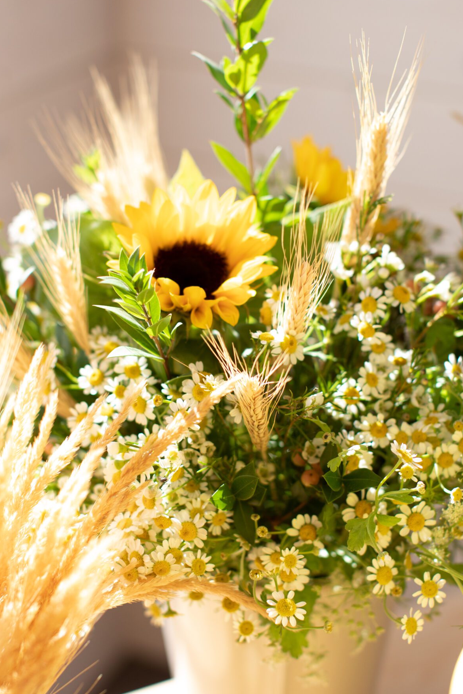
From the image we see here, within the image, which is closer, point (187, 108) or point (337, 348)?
point (337, 348)

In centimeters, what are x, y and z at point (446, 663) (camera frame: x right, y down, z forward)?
(19, 28, 78)

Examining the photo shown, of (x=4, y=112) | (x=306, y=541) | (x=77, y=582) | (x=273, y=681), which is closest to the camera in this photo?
(x=77, y=582)

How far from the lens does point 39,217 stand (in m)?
0.74

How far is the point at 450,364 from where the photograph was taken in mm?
509

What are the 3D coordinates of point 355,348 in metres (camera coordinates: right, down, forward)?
(0.08, 0.00, 0.56)

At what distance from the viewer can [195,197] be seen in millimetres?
520

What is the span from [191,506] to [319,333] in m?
0.15

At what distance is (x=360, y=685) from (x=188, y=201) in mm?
354

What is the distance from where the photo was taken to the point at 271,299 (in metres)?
0.51

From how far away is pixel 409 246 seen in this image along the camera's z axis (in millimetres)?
684

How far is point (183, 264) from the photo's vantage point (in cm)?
50

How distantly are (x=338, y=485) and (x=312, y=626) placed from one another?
0.11 metres

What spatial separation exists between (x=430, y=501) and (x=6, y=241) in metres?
0.76

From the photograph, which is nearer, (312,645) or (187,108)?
(312,645)

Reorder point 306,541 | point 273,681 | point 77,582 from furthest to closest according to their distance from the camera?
point 273,681, point 306,541, point 77,582

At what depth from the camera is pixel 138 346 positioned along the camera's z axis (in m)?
0.52

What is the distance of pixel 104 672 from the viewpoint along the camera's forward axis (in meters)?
1.59

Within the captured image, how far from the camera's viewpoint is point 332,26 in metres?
1.21

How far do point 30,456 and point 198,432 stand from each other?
116 millimetres

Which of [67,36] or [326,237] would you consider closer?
[326,237]

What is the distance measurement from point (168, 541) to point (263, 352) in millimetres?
115

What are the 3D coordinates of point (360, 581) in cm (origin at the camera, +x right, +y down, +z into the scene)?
(8, 14, 52)
